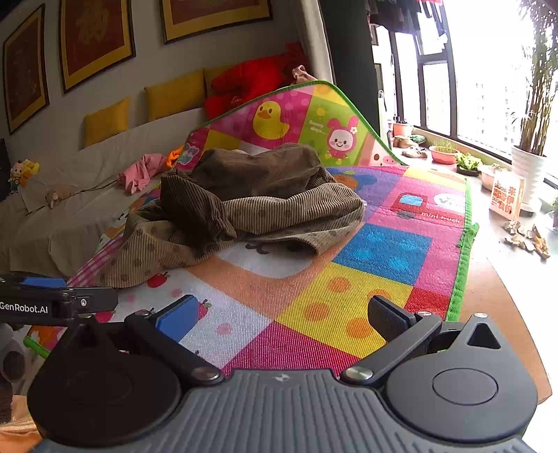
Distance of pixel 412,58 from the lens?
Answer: I'd say 248 cm.
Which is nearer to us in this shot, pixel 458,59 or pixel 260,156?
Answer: Pixel 260,156 sits closer.
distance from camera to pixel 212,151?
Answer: It's roughly 35 cm from the lens.
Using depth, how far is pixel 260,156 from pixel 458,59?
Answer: My estimate is 282 cm.
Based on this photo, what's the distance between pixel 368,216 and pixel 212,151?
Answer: I get 24 cm.
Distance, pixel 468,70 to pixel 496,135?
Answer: Just about 71 cm.
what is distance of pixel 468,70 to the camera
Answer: It's about 167 cm away.
